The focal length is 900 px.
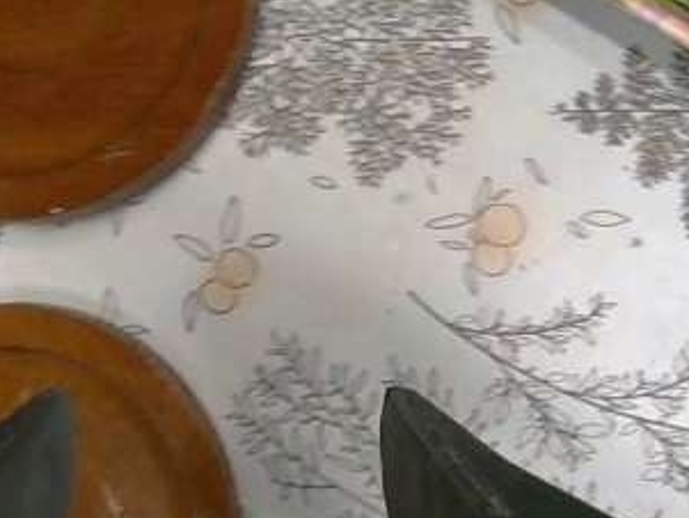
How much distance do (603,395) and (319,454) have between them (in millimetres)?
64

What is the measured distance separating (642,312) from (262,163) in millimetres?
91

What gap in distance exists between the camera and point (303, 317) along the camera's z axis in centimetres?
21.0

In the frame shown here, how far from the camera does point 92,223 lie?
0.703 ft

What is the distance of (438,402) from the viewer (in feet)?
0.68

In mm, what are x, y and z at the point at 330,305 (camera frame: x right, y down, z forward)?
(-4, 11, 210)

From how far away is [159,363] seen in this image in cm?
20.4

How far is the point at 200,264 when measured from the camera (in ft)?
0.69

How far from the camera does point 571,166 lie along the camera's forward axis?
20.6cm

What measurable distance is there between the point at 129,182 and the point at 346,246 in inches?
2.04

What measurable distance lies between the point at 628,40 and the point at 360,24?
58mm

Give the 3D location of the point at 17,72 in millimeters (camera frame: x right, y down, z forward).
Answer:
(-78, -44, 208)

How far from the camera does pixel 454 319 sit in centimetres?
20.7

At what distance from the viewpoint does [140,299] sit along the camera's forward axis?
0.698 ft

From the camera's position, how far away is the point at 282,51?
0.693 feet

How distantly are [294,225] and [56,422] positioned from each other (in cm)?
9.3

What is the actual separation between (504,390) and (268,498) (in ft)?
0.20

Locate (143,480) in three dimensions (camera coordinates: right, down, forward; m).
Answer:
(-0.047, 0.051, 0.203)
